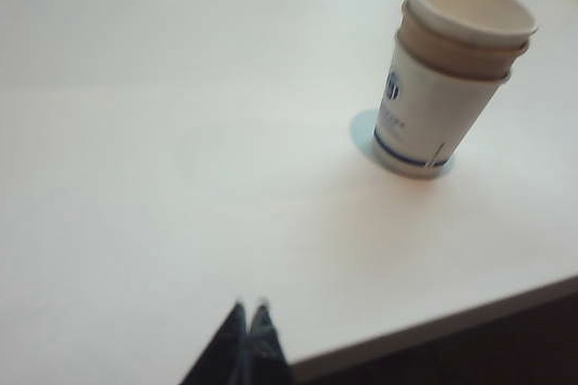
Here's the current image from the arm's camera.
<question>I want to know how far the cup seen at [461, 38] is from the camera. Give it in inches. Roughly is fine. Number only.</question>
<answer>10</answer>
<question>Right or left: which way to slide the gripper toward the cup?</question>
<answer>right</answer>
